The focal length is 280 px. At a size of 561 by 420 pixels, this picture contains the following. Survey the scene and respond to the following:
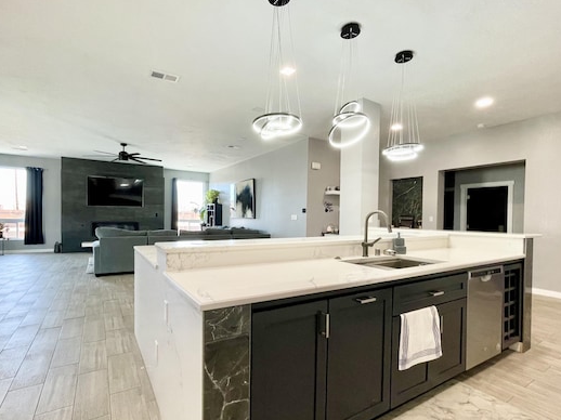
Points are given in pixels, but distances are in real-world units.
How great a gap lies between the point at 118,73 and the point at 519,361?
4.96 metres

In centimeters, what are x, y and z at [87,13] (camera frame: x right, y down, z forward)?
(-158, -160, 232)

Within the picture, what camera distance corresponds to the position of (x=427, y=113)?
4602 millimetres

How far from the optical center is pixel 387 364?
160cm

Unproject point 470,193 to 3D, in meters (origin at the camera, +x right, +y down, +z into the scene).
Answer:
(4.12, -0.34, 6.31)

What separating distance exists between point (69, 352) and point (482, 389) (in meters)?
3.35

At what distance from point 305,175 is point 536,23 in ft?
12.7

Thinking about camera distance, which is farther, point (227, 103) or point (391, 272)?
point (227, 103)

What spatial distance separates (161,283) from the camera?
163 centimetres

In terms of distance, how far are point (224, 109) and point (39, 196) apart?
7.49 m

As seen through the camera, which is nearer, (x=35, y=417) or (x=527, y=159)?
(x=35, y=417)

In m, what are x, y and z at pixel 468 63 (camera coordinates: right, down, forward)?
(1.97, -1.53, 3.11)

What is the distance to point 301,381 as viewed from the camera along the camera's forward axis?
1.27 metres

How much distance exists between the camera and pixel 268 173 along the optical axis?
23.7ft

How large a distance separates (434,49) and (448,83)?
0.95 metres

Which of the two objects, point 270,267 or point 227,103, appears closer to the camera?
point 270,267

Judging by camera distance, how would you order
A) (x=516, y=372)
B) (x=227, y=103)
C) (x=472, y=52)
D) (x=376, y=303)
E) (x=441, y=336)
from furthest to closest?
(x=227, y=103) > (x=472, y=52) > (x=516, y=372) > (x=441, y=336) > (x=376, y=303)

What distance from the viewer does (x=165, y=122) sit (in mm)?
5148

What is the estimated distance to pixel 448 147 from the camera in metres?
5.95

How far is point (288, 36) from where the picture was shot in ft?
8.55

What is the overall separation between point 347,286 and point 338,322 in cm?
18

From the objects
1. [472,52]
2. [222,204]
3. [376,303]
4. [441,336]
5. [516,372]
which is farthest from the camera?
[222,204]

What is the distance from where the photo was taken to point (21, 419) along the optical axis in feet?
5.17
